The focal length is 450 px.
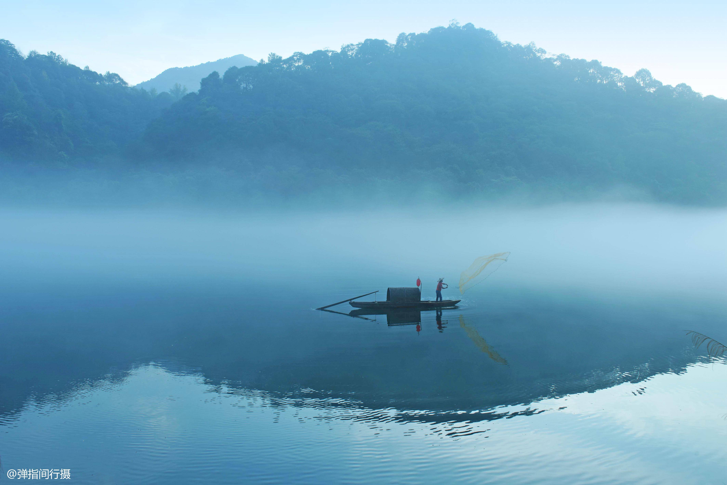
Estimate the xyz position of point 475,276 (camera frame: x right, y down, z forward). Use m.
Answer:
(7.53, 2.26, 30.19)

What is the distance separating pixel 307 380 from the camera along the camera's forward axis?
768 inches

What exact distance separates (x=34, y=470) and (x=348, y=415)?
9370 mm

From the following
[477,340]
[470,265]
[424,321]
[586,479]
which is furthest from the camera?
[470,265]

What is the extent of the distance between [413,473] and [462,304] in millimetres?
23909

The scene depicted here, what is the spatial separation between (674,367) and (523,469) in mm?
13675

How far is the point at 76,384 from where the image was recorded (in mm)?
18797

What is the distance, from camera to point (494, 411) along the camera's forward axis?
16656 millimetres

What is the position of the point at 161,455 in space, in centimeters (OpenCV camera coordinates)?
(-595, 628, 1327)

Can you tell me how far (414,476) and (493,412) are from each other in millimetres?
5438

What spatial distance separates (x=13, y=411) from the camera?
53.2 feet

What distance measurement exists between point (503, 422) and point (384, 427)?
13.7 ft

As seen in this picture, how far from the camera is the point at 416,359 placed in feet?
73.2

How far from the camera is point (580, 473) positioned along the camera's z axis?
12680 mm

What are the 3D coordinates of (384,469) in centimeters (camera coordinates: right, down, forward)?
(59, 640, 1272)

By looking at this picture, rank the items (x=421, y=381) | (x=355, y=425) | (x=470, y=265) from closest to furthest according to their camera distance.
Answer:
(x=355, y=425), (x=421, y=381), (x=470, y=265)

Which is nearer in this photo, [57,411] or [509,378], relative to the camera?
[57,411]

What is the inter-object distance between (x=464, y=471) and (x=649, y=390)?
11.0 metres

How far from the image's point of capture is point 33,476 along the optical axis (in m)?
12.3

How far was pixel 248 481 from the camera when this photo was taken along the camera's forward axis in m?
12.0

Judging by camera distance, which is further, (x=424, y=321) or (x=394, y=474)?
(x=424, y=321)

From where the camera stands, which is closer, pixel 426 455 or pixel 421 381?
pixel 426 455

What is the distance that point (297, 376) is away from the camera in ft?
65.7
